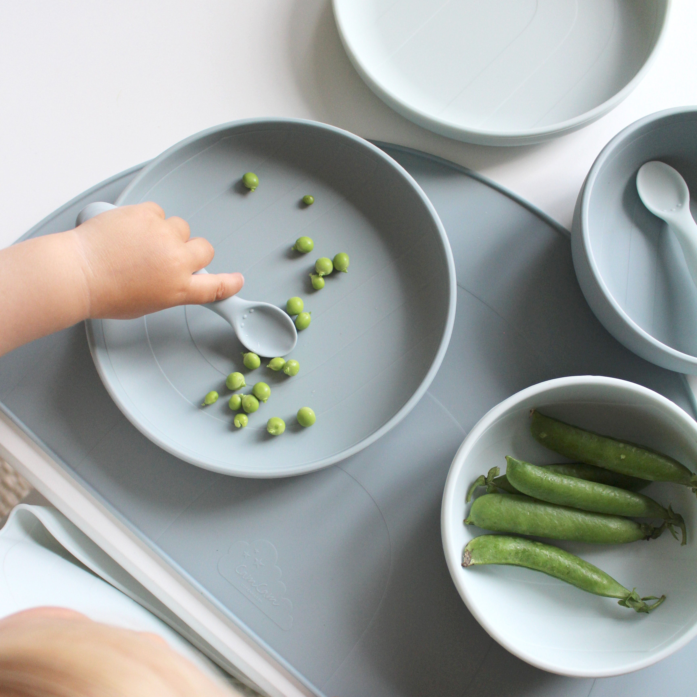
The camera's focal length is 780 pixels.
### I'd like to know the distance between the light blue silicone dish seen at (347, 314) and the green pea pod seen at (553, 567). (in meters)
0.152

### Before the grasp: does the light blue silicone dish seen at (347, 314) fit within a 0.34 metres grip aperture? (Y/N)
Y

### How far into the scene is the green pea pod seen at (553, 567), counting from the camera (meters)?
0.353

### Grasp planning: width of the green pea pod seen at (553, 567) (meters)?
0.013

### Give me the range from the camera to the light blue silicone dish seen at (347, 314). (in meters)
0.385

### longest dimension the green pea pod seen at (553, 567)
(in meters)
0.091

